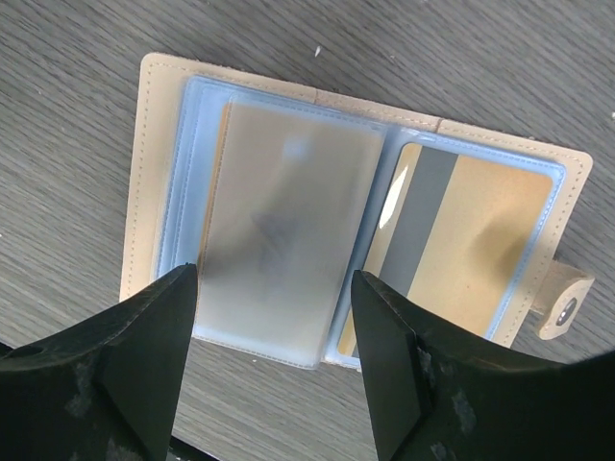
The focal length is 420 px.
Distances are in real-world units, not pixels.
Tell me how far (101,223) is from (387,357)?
118mm

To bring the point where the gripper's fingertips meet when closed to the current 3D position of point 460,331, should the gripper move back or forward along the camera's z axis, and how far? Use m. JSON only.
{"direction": "back", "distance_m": 0.057}

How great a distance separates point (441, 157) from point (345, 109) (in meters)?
0.037

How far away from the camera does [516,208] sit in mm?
153

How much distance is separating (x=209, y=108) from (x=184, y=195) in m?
0.032

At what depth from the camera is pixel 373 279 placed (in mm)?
132

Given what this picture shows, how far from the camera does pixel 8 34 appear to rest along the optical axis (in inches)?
5.23

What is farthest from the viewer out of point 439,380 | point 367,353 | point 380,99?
point 380,99

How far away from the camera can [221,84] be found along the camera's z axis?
135mm

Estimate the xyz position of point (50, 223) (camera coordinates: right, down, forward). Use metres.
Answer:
(-0.100, -0.003, 0.155)

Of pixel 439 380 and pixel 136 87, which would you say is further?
pixel 136 87

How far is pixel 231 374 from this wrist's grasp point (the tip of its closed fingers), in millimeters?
58

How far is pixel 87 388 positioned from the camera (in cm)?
6.6

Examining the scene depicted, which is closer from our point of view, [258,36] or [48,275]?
[258,36]

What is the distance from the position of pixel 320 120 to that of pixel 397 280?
6.5 cm

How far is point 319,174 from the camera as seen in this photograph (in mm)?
143

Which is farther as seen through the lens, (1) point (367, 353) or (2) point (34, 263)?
(2) point (34, 263)

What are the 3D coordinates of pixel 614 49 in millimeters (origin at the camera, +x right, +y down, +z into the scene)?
(100, -59, 143)

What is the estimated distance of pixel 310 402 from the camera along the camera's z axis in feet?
0.608

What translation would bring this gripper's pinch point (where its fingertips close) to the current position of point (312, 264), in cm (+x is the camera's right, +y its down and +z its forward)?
(1.5, -0.5, 0.4)

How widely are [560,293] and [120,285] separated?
16.5 cm

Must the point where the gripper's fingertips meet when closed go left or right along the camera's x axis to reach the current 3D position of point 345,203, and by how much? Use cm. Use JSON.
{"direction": "right", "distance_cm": 2.7}

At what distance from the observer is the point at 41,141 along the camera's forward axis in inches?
5.69

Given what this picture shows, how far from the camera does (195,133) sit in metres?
0.139

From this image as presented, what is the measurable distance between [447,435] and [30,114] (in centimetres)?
16.1

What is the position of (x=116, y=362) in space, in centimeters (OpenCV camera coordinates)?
(-3.7, 2.5, 7.7)

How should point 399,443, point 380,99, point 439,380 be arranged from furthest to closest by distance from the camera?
point 380,99
point 399,443
point 439,380
